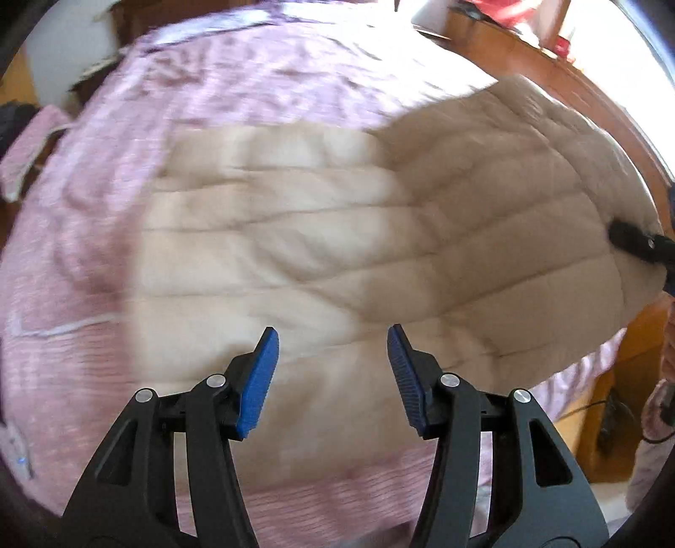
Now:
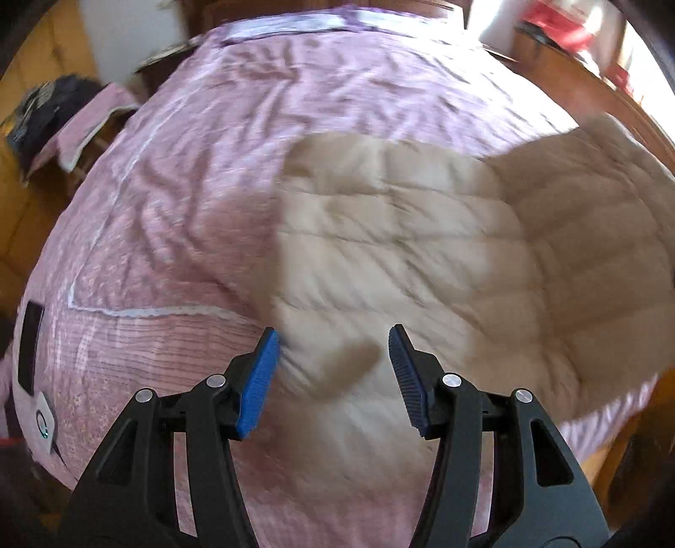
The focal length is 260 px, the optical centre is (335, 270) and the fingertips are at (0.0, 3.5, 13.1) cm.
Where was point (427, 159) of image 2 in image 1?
[285, 139]
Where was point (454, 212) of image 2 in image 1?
[312, 187]
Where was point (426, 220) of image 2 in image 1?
[274, 199]
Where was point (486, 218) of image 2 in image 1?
[356, 188]
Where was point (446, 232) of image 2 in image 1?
[298, 209]
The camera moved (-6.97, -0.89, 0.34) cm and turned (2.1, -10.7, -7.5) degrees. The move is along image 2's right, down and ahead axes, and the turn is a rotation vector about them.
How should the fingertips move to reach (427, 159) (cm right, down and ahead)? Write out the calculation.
Same point in image 1: (285, 139)
Lens distortion: too large to triangulate
Estimated depth ≈ 18.3 cm
Right of the camera ≈ 7.3 cm
Down from the camera ≈ -8.8 cm
Offset = (right, down, depth) - fingertips = (7.3, -8.8, 18.3) - (0.0, 3.5, 13.1) = (7.3, -12.3, 5.2) cm
Between the fingers? no
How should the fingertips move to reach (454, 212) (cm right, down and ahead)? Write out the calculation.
Same point in image 1: (312, 187)
Lens distortion: too large to triangulate
Estimated depth ≈ 16.7 cm
Right of the camera ≈ 8.5 cm
Down from the camera ≈ -4.1 cm
Offset = (right, down, depth) - fingertips = (8.5, -4.1, 16.7) - (0.0, 3.5, 13.1) = (8.5, -7.6, 3.6) cm
Between the fingers? no
